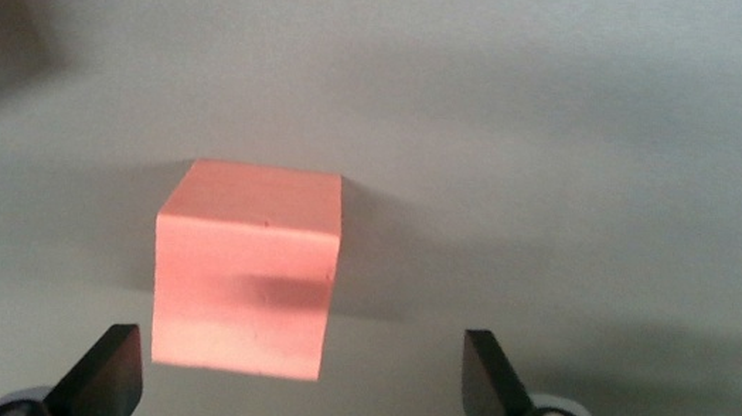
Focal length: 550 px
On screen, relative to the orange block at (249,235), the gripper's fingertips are lower.
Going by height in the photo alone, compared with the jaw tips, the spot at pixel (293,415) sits lower.
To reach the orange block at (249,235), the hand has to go left.
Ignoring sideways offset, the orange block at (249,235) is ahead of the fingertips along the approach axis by 0.02 m.
